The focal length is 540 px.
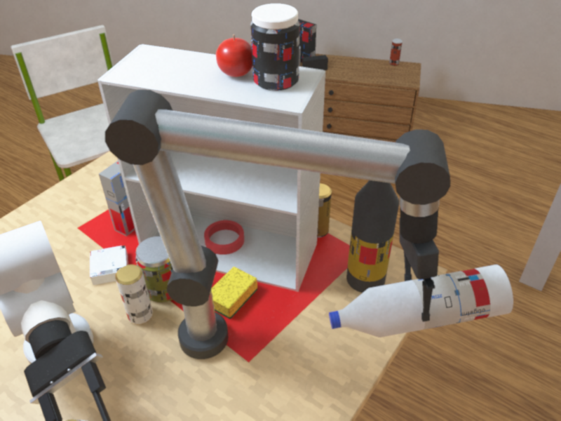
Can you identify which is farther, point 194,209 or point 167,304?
point 194,209

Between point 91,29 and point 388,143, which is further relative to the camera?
point 91,29

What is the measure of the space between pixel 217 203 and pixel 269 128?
593mm

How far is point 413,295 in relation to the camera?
0.929 metres

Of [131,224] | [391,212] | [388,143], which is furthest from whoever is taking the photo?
[131,224]

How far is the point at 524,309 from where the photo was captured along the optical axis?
2.336 meters

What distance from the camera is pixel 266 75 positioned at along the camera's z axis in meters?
0.939

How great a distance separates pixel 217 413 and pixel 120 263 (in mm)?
429

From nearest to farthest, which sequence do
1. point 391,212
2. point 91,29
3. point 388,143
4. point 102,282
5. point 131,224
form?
point 388,143, point 391,212, point 102,282, point 131,224, point 91,29

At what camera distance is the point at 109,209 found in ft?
4.289

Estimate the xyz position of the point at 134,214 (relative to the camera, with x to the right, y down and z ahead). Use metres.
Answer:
(-0.326, 0.009, 1.216)

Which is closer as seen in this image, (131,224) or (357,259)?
(357,259)

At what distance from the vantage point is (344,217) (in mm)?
2792

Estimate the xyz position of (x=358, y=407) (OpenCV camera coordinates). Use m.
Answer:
(0.144, 0.362, 0.998)

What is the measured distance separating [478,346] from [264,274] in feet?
4.402

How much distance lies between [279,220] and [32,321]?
0.598 meters

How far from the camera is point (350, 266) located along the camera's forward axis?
1.184 m

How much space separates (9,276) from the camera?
0.885m

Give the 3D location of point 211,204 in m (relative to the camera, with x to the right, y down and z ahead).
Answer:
(-0.171, -0.015, 1.343)

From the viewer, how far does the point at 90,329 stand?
111.1 centimetres

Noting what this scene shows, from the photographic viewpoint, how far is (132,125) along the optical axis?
73.0 cm

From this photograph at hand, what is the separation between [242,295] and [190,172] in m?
0.284

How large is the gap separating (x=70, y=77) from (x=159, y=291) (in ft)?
5.932
